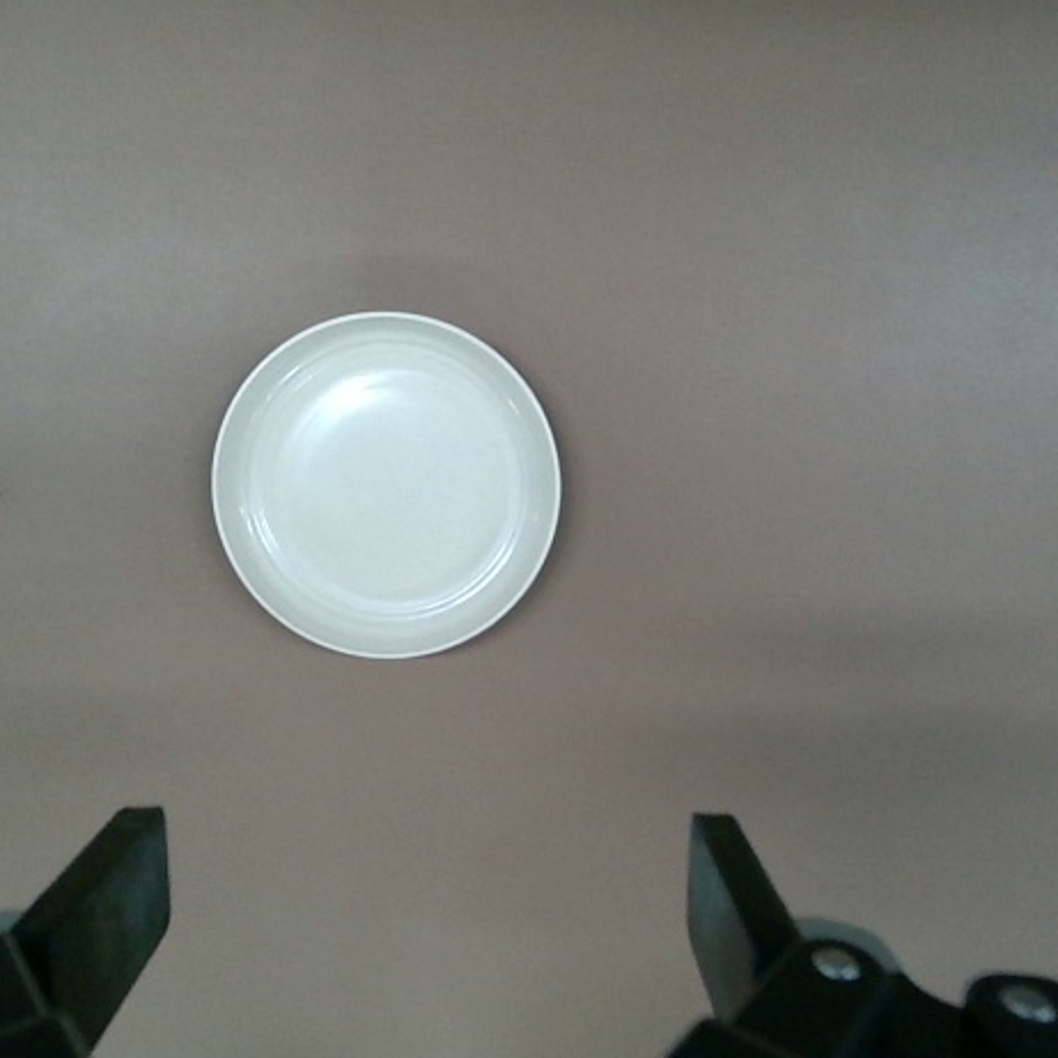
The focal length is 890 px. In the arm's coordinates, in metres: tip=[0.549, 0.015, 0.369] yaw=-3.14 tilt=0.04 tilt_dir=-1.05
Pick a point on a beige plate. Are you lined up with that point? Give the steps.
Beige plate: pixel (389, 487)
Going straight down, the gripper lands at: (481, 559)
Error right in the picture ≈ -0.055 m
Error up in the picture ≈ 0.043 m
Picture right, in the arm's axes = (cos(yaw), sin(yaw)) = (cos(-3.14), sin(-3.14)) = (-1.000, -0.002)
Picture up, in the arm's axes = (-sin(yaw), cos(yaw)) = (0.002, -1.000)
Move = error right · picture right + error up · picture up = -0.055 · (-1.000, -0.002) + 0.043 · (0.002, -1.000) = (0.055, -0.043) m
Goal = tip + move = (0.549, 0.015) + (0.055, -0.043) = (0.604, -0.028) m
Distance to move = √(0.055² + (-0.043)²) = 0.070 m
Lined up (within 0.02 m)? 0.070 ≥ 0.02, so no
